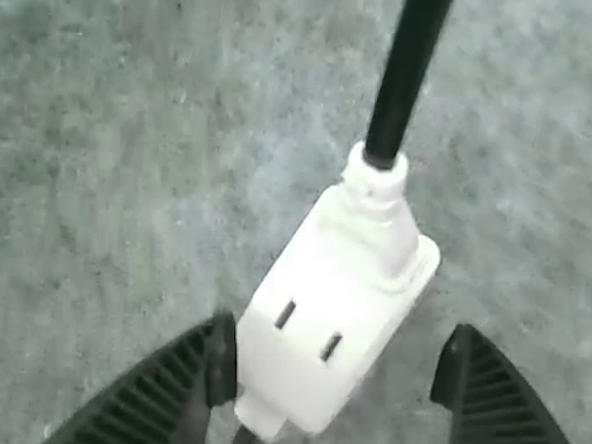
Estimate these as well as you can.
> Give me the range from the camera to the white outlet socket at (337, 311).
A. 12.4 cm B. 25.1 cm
A
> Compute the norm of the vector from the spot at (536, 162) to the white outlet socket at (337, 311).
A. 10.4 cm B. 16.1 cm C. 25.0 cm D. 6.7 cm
D
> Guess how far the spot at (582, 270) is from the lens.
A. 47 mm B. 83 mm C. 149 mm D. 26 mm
C
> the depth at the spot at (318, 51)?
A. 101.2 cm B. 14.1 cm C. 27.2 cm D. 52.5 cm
B
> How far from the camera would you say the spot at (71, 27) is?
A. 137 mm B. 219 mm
A
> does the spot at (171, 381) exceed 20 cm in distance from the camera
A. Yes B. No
B
